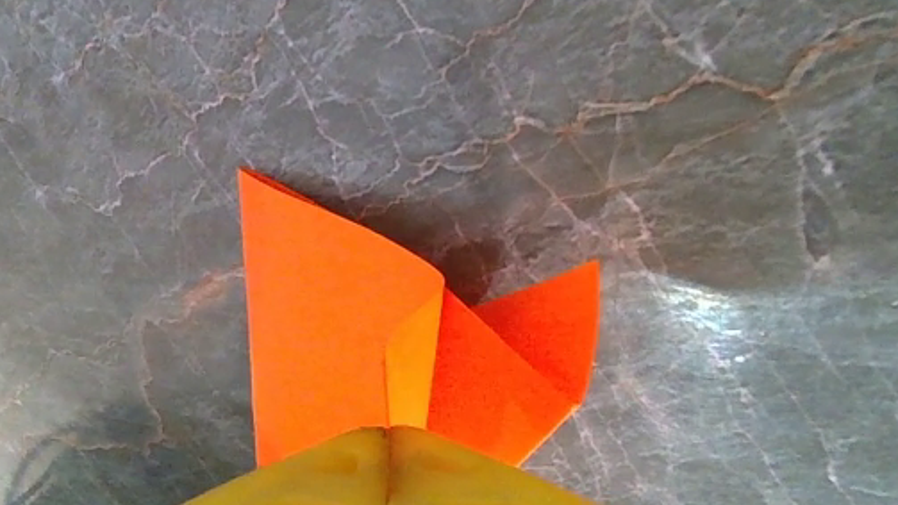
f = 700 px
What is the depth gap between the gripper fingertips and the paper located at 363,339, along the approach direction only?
Close to 1.6in.
